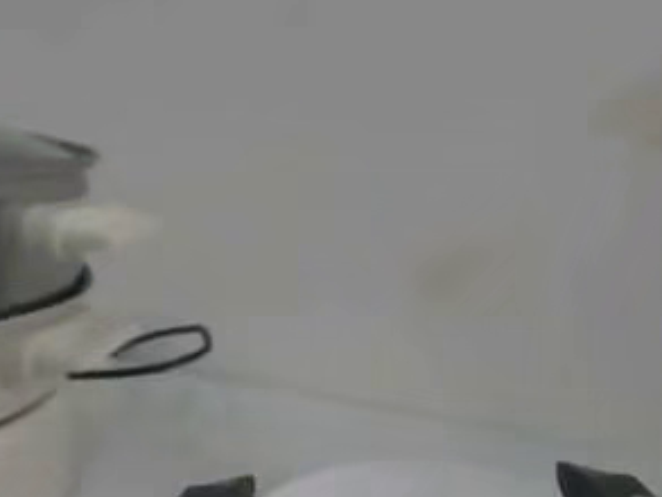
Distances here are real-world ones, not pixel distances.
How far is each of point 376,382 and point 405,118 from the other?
25.2 centimetres

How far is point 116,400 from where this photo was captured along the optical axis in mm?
648

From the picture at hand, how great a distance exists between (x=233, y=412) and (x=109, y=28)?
364mm

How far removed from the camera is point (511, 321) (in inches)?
27.53

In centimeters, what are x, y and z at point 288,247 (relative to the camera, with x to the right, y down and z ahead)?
(-4.0, 0.0, 71.6)

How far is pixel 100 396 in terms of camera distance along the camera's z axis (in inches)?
25.57

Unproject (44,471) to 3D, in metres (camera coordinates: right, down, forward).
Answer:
(-0.157, 0.122, 0.408)

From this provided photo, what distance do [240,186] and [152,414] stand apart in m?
0.226

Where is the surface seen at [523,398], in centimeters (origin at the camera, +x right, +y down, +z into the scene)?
(18.7, 14.6, 70.6)

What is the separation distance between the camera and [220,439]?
23.48 inches

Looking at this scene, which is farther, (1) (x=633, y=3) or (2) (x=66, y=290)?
(1) (x=633, y=3)

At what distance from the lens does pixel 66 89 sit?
0.715m

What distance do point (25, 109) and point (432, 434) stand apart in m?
0.482

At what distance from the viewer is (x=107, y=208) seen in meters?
0.391

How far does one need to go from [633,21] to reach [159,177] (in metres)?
0.452

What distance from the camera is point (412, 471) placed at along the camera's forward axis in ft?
1.758

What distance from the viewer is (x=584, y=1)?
2.161 ft

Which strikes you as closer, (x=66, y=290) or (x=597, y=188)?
(x=66, y=290)

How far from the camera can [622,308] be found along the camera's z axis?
2.249 ft

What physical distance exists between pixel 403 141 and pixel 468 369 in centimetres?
22.5

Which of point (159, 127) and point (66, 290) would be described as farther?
point (159, 127)
